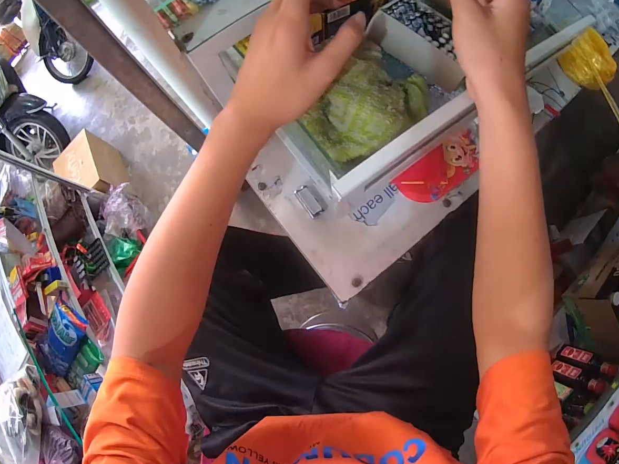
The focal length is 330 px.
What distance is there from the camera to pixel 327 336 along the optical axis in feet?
1.799

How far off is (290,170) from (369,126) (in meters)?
0.169

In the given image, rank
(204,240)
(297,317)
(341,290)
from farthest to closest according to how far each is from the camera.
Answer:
(297,317), (341,290), (204,240)

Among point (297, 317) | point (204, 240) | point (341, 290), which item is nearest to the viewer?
point (204, 240)

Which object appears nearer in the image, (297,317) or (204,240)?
(204,240)

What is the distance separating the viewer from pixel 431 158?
15.38 inches

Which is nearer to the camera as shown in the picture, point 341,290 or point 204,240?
point 204,240

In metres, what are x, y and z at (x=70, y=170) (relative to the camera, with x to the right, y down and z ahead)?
(-1.153, -0.291, 1.221)

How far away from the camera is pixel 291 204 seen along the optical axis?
40.4 centimetres

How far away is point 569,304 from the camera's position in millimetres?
697

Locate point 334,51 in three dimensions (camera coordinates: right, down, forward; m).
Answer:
(0.016, -0.136, 0.216)

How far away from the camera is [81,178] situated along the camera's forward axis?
3.915 ft

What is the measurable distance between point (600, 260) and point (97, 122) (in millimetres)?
2427

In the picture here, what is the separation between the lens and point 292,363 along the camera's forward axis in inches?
19.36

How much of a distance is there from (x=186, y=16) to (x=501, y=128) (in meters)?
0.296

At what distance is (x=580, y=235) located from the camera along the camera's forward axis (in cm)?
88.3

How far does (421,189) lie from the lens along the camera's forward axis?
391 millimetres

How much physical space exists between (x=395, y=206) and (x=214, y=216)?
0.231 metres

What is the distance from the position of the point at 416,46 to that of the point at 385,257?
251 mm

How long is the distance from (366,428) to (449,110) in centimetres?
32.2

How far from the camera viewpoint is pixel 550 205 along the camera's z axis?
1107 millimetres

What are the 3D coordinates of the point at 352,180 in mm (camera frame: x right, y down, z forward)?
(33, -40, 247)
